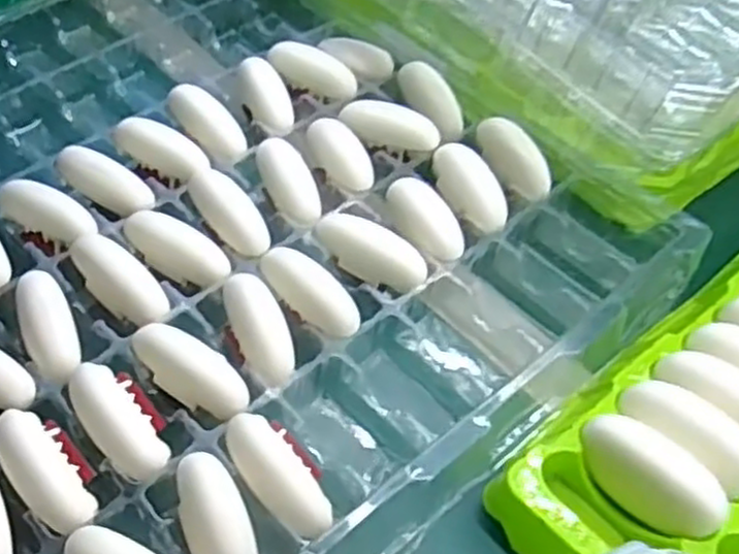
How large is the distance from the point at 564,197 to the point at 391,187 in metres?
0.121

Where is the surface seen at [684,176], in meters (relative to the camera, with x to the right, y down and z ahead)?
(0.188, -0.059, 0.544)

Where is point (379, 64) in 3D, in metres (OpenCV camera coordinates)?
(0.000, -0.143, 0.555)

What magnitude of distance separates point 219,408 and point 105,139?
0.696ft

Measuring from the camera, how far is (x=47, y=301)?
0.379 metres

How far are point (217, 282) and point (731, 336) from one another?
27.4cm

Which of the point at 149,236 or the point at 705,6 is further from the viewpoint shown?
the point at 705,6

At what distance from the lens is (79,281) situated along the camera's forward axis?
40.3cm

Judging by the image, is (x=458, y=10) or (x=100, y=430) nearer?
(x=100, y=430)

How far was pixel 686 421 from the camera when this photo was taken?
412 mm

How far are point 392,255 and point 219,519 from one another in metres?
0.189

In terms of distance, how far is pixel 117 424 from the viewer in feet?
1.142

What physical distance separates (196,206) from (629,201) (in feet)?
0.876

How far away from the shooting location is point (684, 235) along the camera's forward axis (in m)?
0.499

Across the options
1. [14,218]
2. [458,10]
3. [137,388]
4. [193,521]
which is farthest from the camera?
[458,10]

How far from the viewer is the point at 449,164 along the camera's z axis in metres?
0.506

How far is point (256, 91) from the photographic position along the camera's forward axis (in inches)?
20.51

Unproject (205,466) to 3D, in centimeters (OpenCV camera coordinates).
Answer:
(-7.6, 8.7, 33.6)

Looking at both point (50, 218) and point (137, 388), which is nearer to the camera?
point (137, 388)

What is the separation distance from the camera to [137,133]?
1.546 ft

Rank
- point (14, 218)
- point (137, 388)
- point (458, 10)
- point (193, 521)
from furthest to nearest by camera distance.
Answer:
point (458, 10) > point (14, 218) > point (137, 388) > point (193, 521)

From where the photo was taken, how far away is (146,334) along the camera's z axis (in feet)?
1.223

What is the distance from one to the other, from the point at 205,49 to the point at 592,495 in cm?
41.1
